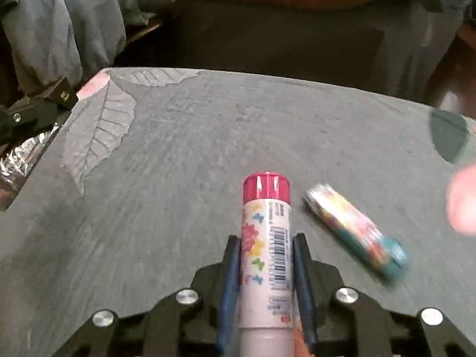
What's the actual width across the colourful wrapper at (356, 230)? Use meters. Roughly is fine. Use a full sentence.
The colourful wrapper at (356, 230) measures 0.02 m across.
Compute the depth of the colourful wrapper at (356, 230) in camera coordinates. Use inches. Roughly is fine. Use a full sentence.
Looking through the camera, the colourful wrapper at (356, 230) is about 6 in away.
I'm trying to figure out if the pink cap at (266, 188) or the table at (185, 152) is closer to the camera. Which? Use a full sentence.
When the pink cap at (266, 188) and the table at (185, 152) are compared by distance to the camera, the closer is the pink cap.
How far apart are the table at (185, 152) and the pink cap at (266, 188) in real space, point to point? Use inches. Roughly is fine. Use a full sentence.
The distance separating the table at (185, 152) and the pink cap at (266, 188) is roughly 5 in.
